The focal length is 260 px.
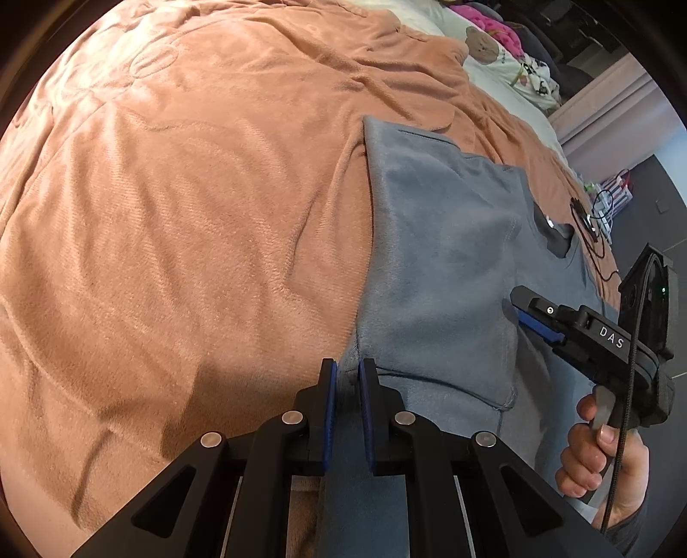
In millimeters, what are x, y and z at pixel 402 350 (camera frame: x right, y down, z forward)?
(30, 28, 134)

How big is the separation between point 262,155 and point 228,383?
138 mm

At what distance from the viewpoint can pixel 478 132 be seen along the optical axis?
26.4cm

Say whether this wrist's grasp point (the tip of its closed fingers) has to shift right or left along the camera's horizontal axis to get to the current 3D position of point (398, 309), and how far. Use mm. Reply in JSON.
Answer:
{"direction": "right", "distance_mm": 29}

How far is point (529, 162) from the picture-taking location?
0.28 meters

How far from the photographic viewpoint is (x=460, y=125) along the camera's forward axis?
0.828ft

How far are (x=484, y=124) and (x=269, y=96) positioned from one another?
0.28 meters

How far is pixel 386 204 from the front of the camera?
166mm

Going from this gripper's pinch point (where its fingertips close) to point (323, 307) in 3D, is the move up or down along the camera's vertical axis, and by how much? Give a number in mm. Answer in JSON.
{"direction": "up", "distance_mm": 30}

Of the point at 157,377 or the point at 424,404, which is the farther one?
the point at 424,404

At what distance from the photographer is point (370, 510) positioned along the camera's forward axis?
10.2cm

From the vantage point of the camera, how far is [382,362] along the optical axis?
12.8 cm

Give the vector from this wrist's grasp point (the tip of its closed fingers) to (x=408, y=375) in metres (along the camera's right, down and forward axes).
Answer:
(0.033, 0.006, 0.001)

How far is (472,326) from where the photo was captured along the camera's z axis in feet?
0.52

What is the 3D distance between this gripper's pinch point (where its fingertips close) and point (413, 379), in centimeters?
3.8

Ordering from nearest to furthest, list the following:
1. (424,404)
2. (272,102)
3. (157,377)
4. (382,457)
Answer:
(382,457), (157,377), (424,404), (272,102)

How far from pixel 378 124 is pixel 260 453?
0.795 ft

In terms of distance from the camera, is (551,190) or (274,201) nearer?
(274,201)

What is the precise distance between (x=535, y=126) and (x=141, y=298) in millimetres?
1038

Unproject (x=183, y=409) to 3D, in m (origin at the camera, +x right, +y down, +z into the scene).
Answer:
(-0.069, 0.048, 0.090)

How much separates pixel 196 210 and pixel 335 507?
0.17 meters

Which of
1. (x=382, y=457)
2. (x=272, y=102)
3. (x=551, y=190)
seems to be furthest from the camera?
(x=551, y=190)

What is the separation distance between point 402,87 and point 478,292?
0.803 ft

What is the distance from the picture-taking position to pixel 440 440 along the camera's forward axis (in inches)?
2.58

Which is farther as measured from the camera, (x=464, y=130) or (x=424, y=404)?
(x=464, y=130)

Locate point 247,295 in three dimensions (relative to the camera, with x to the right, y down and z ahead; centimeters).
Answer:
(-4.7, -0.1, 12.0)

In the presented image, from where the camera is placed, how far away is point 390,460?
65 mm
